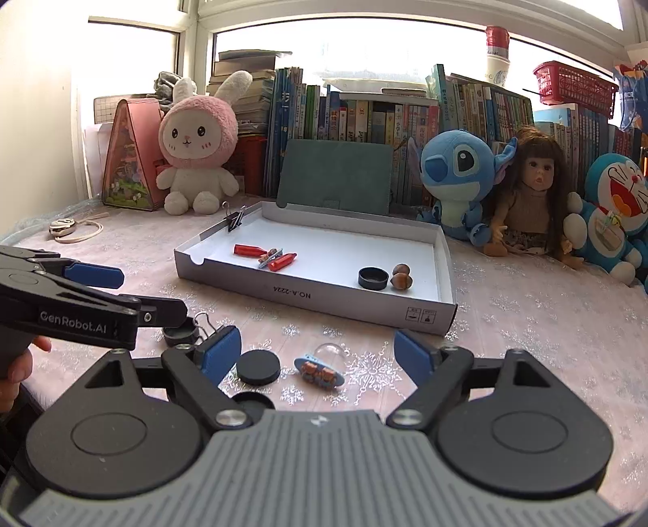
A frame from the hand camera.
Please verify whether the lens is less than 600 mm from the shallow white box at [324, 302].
Yes
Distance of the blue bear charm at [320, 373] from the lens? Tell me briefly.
Roughly 203 mm.
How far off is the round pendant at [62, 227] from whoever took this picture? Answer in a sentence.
The depth is 426 mm.
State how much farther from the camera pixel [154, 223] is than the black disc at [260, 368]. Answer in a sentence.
That's about 271 mm.
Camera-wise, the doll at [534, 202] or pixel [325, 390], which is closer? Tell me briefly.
pixel [325, 390]
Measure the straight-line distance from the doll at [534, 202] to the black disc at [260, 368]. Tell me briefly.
Estimated: 505 mm.
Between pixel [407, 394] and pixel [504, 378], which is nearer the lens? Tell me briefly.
Pixel [504, 378], by the look of it.
